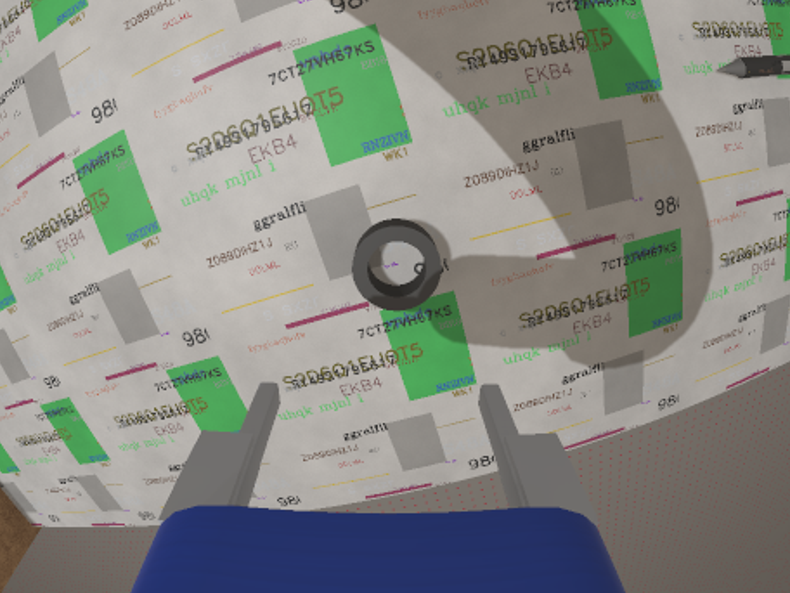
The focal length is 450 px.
What would it take, sideways and vertically, for the arm to point at the marker (inches)? Reply in plain English. Slide 10.5 inches to the right and 6.8 inches up.
What up/down adjustment of the end effector, in its own frame, centers it on the point at column 447, row 172 (inches)? Reply in plain English. Should be 2.8 inches up.
Tell me the up/down offset of the point at column 153, row 28 relative to the end effector's line of sight in the wrist image. Answer in inches. Reply in plain English. It's 6.6 inches up.
sideways and vertical correction to aim the gripper at the roll of tape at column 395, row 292 (inches)? Reply in plain English. The move is 0.4 inches to the right and 0.1 inches up.
How far away is the point at column 487, row 316 from the hand's fingertips (inches)? Reply in plain English. Roughly 5.1 inches.
How deep is the roll of tape relative to the fingertips, in the gripper's pointing direction (inches)? Reply in plain English. Approx. 3.9 inches.
Is the gripper going to be short of the marker even after moving 6.3 inches in the direction it points? no
What left-right shift would put the TCP in line with the point at column 153, row 28 (inches)? Reply in plain English. 5.2 inches to the left to line up with the point at column 153, row 28.
